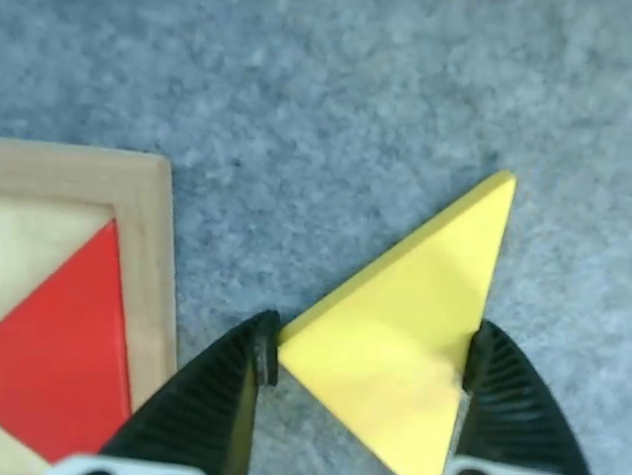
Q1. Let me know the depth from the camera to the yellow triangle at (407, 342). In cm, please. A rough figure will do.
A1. Approximately 11 cm

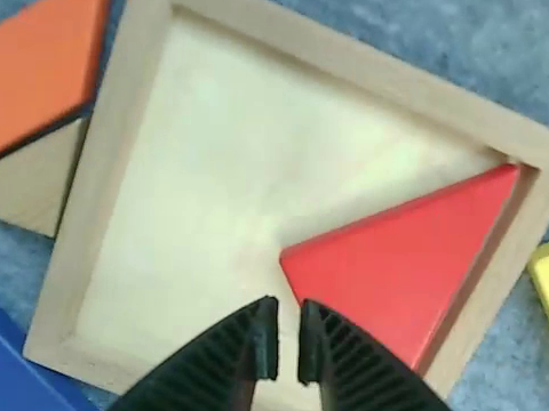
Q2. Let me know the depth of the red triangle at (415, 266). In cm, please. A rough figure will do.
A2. Approximately 14 cm

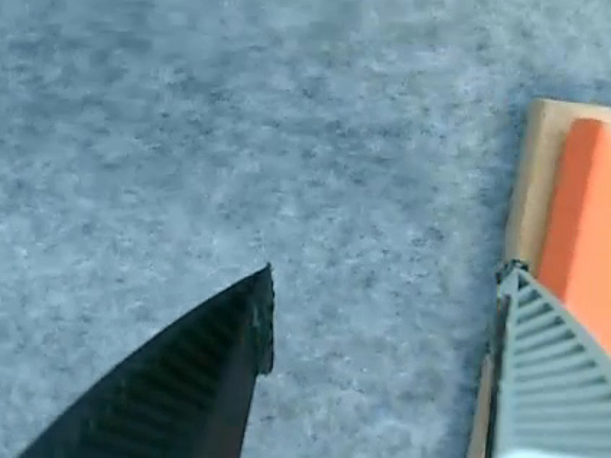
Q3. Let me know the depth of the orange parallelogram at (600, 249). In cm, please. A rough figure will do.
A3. Approximately 14 cm

